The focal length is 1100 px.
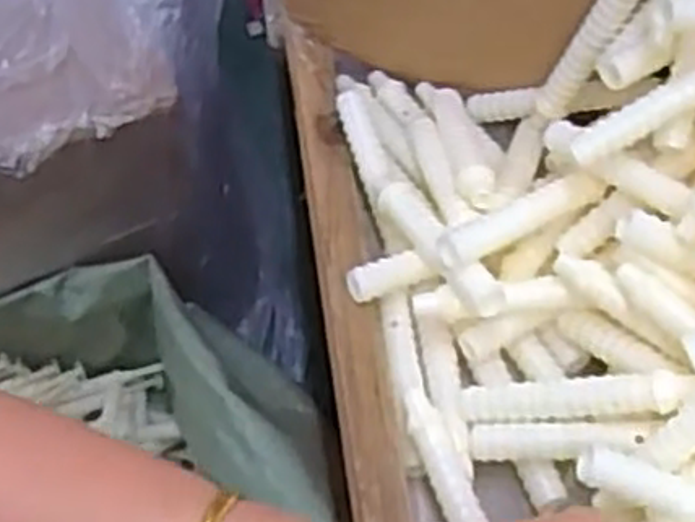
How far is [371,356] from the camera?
44.8 centimetres

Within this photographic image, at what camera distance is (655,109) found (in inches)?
16.63

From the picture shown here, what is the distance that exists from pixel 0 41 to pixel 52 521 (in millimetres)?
627

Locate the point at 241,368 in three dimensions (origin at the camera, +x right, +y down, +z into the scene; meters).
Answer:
(-0.083, 0.081, 0.866)

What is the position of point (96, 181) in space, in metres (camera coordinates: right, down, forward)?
(-0.201, -0.065, 0.875)

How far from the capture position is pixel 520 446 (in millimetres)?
429

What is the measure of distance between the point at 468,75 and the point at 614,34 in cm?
9.0

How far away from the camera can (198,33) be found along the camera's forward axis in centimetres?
85.5

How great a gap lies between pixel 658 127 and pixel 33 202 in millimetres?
574

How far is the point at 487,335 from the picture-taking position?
449mm

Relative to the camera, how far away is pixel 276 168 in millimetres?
1240

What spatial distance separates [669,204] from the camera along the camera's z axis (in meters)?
0.439

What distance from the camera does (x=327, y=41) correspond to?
547 mm

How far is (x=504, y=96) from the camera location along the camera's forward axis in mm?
533

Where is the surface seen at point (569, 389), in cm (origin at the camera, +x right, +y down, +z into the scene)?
(8.3, 4.7, 42.2)

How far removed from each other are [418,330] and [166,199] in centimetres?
52.8
